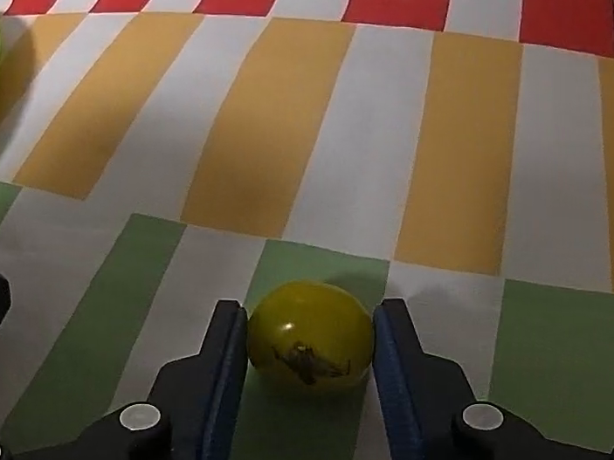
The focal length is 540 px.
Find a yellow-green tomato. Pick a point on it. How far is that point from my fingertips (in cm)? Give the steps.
Where the fingertips would meet: pixel (314, 319), depth: about 12.9 cm
Yellow-green tomato: pixel (308, 332), depth: about 11.2 cm
Forward = object depth - fingertip depth = 11.2 - 12.9 = -1.7 cm
Right of the fingertips: about -0.1 cm
Down from the fingertips: about -0.2 cm
Distance = sqrt(forward^2 + right^2 + down^2) = sqrt((-1.7)^2 + (-0.1)^2 + (-0.2)^2) = 1.7 cm
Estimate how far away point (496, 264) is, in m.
0.14
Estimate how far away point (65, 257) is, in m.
0.16
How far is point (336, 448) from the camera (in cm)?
11.7
